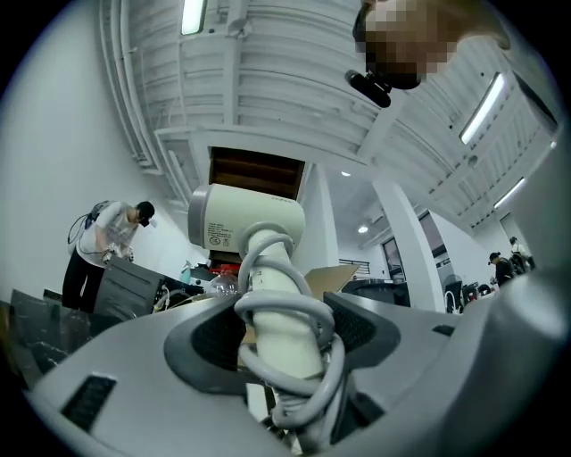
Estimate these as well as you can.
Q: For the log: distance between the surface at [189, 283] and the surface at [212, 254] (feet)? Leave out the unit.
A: 4.7
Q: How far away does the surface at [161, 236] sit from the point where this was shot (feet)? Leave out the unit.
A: 7.0
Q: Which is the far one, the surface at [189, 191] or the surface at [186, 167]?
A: surface at [189, 191]
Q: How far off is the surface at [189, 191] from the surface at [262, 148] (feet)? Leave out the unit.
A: 5.0
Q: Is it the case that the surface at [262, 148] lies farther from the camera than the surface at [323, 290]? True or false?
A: True
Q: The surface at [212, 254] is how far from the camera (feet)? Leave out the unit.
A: 7.5
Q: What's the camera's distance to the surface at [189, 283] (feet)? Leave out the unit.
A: 3.1
